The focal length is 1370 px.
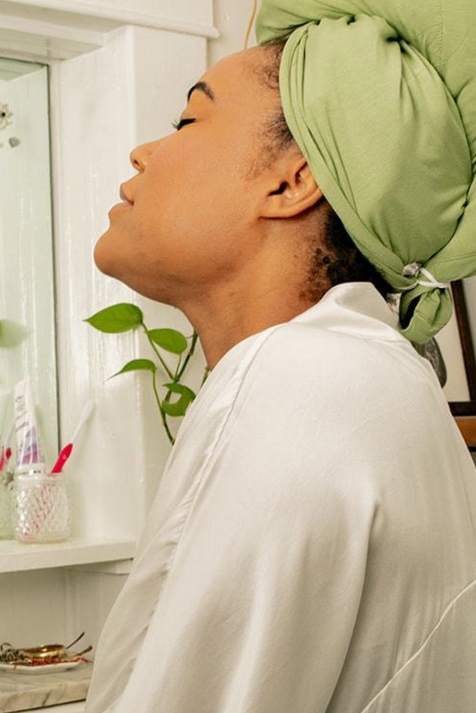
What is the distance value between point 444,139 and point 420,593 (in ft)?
1.13

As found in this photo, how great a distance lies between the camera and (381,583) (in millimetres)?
842

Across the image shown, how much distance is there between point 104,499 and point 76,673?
0.71ft

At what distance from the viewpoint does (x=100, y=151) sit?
1680 millimetres

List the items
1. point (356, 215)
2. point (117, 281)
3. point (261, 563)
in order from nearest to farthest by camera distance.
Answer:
point (261, 563)
point (356, 215)
point (117, 281)

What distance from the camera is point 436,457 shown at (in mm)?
890

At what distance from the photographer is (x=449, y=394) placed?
1.97 m

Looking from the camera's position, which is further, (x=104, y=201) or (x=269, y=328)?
(x=104, y=201)

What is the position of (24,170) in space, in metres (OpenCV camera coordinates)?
(-0.27, -0.23, 1.71)

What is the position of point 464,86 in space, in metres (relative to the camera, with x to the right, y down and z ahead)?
(0.17, -0.20, 1.04)

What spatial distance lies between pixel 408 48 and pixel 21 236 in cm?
78

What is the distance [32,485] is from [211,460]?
0.80 metres

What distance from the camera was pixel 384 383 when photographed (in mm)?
870

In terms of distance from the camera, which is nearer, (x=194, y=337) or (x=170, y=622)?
(x=170, y=622)

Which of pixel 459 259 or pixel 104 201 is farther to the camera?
pixel 104 201

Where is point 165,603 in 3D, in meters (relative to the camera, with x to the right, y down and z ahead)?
(-0.04, 0.15, 0.82)

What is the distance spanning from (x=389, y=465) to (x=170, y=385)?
784 mm

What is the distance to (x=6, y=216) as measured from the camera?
1.71 meters

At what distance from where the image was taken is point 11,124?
1.71m

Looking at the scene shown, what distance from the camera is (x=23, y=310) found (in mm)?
1702

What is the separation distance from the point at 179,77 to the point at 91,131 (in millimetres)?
124

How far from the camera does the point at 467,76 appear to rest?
104 centimetres

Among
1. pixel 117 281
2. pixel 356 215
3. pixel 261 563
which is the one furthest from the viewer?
pixel 117 281
